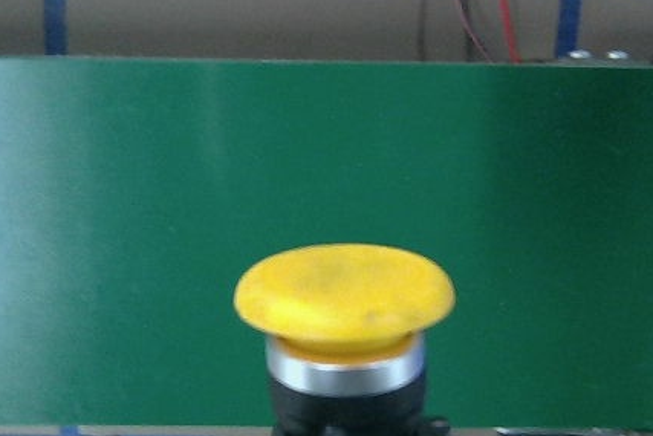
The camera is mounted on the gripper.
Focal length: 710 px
How long is the yellow button? Approximately 4.3 cm
Depth estimate for the yellow button, please. Approximately 13.4 cm
